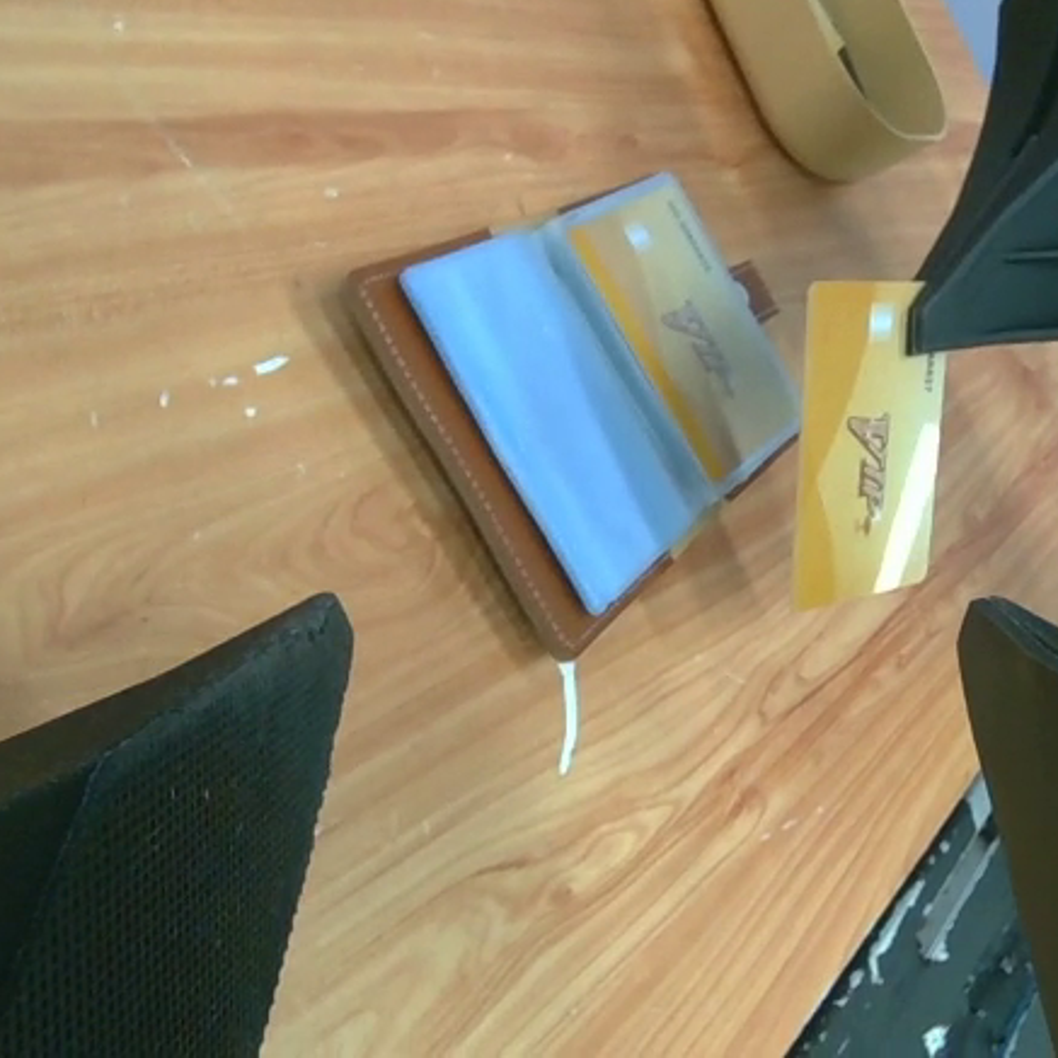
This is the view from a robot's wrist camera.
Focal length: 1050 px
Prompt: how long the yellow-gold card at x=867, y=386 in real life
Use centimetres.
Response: About 8.3 centimetres, I think.

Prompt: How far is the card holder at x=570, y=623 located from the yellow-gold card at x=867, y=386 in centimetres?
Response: ~9.8 centimetres

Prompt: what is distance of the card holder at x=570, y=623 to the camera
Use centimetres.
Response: It's roughly 25.2 centimetres from the lens.

